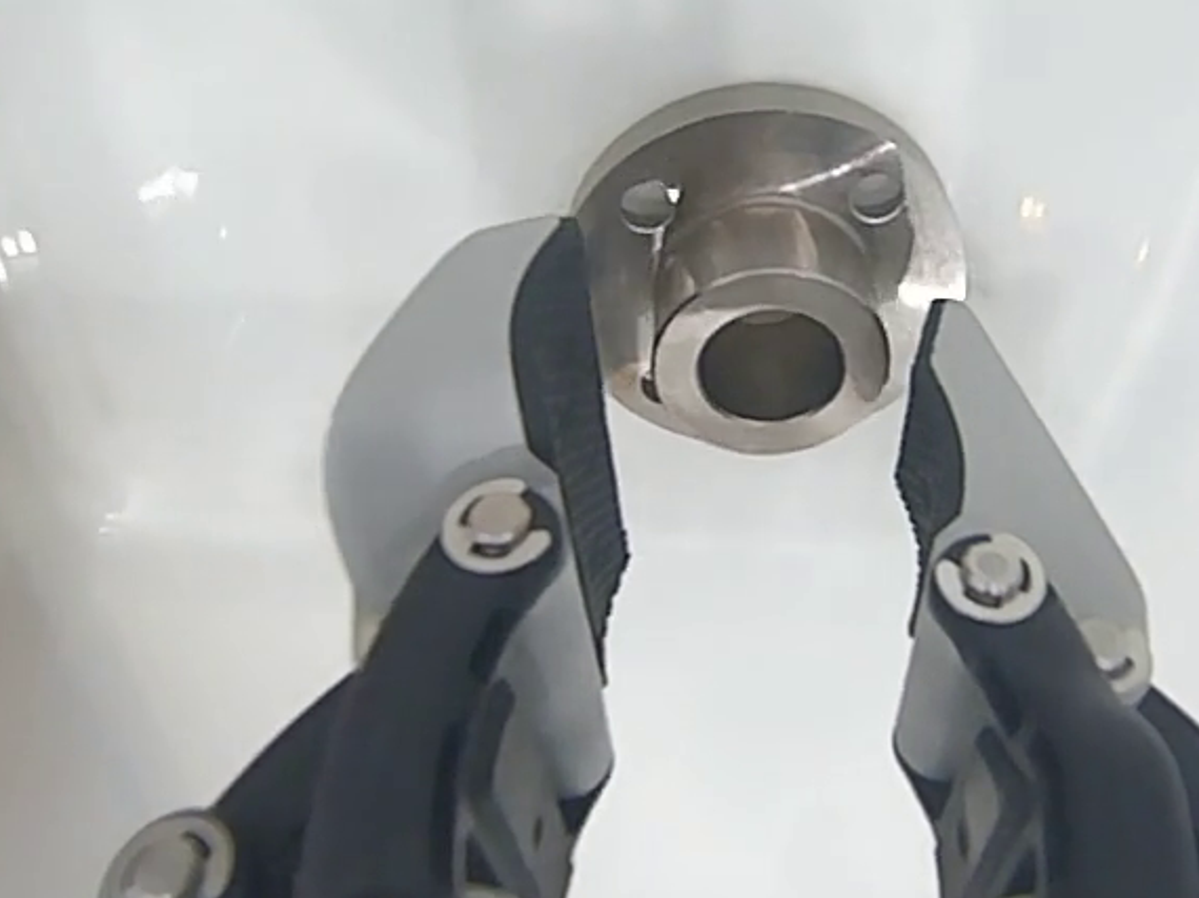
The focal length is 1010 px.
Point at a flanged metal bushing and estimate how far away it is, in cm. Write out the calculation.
Location: (762, 358)
Edges: (746, 86), (806, 447)
Apparent size = sqrt((806 - 746)^2 + (447 - 86)^2) = 366 px
Physical size ≈ 4.8 cm
Distance from the camera = focal length * physical size / apparent size = 1010 * 4.8 / 366 = 13.2 cm
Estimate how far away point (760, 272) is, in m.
0.12
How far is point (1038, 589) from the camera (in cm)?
8.8
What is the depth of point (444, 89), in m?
0.13
